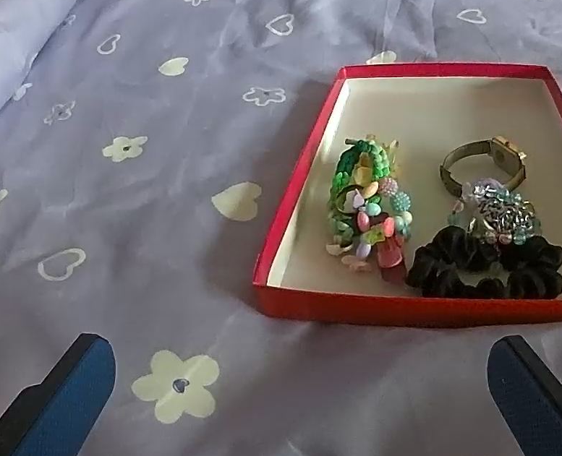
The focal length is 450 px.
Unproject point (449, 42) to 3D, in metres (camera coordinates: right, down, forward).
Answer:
(0.194, -0.214, 0.460)

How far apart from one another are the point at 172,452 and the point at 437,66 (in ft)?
1.315

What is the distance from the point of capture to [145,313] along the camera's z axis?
0.254 m

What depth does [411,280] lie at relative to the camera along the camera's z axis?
23.7 centimetres

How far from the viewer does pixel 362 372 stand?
7.69 inches

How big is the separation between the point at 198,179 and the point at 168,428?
207mm

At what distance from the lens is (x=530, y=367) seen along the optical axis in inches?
3.50

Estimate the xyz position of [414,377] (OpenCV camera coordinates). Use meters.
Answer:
(0.058, 0.066, 0.183)

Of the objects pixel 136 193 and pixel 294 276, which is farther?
pixel 136 193

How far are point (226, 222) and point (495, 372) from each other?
0.755 feet

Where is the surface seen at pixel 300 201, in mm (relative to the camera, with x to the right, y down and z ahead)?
(14, -19, 312)

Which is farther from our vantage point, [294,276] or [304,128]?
[304,128]

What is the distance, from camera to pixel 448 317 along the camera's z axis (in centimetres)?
21.0

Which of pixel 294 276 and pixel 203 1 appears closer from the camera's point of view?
pixel 294 276

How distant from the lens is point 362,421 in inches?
6.85

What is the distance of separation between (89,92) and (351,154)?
1.164 feet

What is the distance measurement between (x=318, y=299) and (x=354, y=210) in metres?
0.070

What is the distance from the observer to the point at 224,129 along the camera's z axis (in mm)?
400

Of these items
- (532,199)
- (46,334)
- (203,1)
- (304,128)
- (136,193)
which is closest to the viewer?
(46,334)

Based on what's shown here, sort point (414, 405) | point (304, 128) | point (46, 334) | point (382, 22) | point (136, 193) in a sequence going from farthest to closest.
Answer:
1. point (382, 22)
2. point (304, 128)
3. point (136, 193)
4. point (46, 334)
5. point (414, 405)

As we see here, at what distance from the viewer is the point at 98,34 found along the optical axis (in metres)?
0.578

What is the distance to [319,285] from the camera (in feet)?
0.869

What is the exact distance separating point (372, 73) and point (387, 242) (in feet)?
0.787
